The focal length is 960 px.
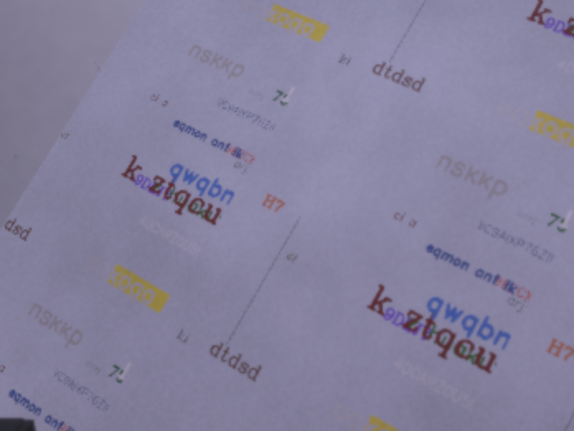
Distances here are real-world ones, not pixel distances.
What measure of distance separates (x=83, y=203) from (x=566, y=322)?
0.112 metres

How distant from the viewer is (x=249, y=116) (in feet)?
0.705

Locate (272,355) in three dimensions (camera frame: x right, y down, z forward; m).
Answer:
(-0.003, 0.028, 0.195)

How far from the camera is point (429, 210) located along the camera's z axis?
0.191 metres

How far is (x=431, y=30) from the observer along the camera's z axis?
8.01 inches

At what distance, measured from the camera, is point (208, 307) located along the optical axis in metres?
0.204

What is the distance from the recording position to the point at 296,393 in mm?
190

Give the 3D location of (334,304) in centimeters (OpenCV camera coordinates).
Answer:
(0.9, 1.8, 19.3)

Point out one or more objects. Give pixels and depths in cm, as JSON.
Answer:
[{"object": "book", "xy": [428, 205], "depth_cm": 19.1}]

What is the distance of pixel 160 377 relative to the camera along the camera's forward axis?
0.667ft

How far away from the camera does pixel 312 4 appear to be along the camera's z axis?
21.8cm

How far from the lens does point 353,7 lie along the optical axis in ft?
0.699
